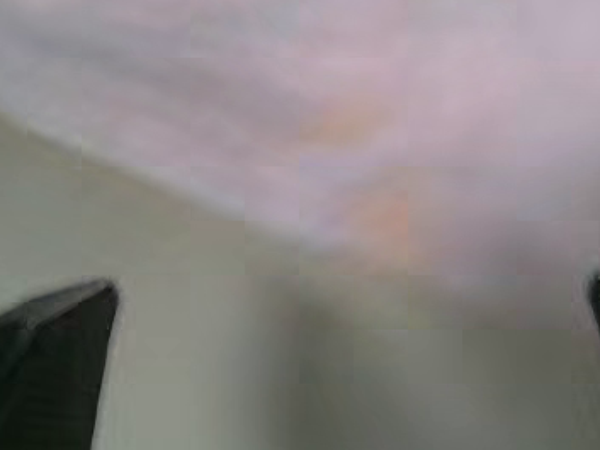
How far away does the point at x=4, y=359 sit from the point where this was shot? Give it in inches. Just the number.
2.6

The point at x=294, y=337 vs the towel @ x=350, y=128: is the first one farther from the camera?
no

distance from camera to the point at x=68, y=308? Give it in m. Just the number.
0.080

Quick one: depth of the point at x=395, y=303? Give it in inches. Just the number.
5.8

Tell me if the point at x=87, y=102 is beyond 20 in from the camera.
no

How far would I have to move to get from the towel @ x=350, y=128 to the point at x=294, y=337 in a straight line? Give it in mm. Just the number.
63

